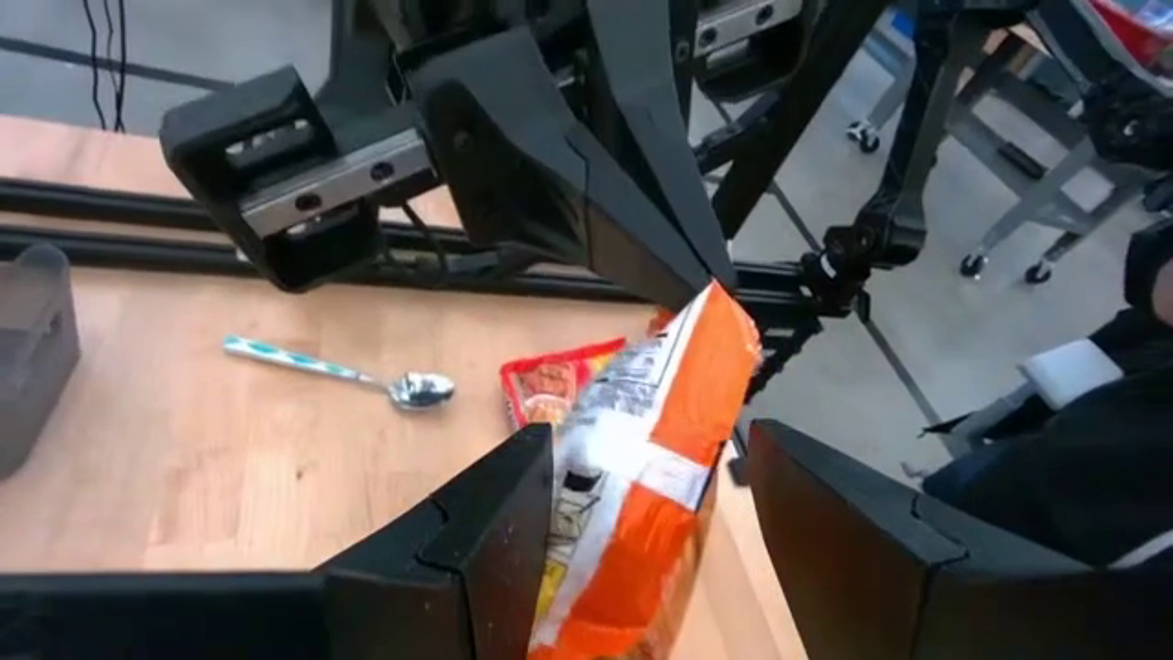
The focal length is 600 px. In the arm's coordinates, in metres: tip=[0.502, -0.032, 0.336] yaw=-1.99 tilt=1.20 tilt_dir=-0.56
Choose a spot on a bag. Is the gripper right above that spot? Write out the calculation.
Bag: at (640, 457)
Spot straight below the gripper: (646, 439)
Offset right in the image ≈ -0.001 m
Offset up in the image ≈ -0.004 m
Image right, in the arm's axes = (cos(yaw), sin(yaw)) = (cos(-1.99), sin(-1.99)) = (-0.407, -0.913)
Image up, in the arm's axes = (-sin(yaw), cos(yaw)) = (0.913, -0.407)
Move = offset right * image right + offset up * image up = -0.001 * (-0.407, -0.913) + (-0.004) * (0.913, -0.407) = (-0.003, 0.003) m
Target = tip + move = (0.502, -0.032) + (-0.003, 0.003) = (0.499, -0.029) m
Distance to move = sqrt((-0.003)^2 + 0.003^2) = 0.004 m
Lined up (within 0.02 m)? 0.004 < 0.02, so yes
